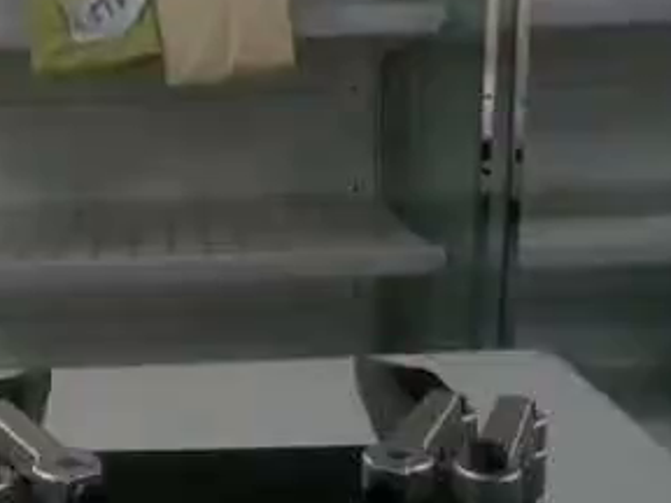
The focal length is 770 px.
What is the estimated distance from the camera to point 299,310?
5.202 feet

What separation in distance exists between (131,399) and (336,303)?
3.388ft

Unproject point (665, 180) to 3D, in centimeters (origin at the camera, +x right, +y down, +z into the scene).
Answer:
(64.8, -14.5, 168.9)

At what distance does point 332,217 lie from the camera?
4.569ft

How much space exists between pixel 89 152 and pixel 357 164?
52.9cm

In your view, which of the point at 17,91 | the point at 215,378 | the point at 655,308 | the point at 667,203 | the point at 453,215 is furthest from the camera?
the point at 655,308

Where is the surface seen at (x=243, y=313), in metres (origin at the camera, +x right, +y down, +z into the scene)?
(-0.191, 0.124, 1.565)

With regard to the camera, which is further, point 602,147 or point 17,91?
point 602,147

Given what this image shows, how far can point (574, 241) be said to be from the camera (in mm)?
1304

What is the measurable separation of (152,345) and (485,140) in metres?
0.805

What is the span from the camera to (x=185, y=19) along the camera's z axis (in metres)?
1.072

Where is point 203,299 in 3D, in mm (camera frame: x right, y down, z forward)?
(-268, 96, 1543)

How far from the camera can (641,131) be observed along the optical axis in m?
1.651

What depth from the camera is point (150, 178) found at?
4.878 ft

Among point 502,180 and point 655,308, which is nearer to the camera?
point 502,180

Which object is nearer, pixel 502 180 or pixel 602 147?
pixel 502 180

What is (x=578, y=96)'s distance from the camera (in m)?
1.604

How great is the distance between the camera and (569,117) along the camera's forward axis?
1612 millimetres

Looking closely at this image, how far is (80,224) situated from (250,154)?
36.9 centimetres

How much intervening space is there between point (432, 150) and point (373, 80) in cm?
28.1

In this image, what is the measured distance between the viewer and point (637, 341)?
172.4cm

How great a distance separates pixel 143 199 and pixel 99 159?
0.117 metres

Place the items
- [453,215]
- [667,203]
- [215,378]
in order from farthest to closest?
1. [667,203]
2. [453,215]
3. [215,378]
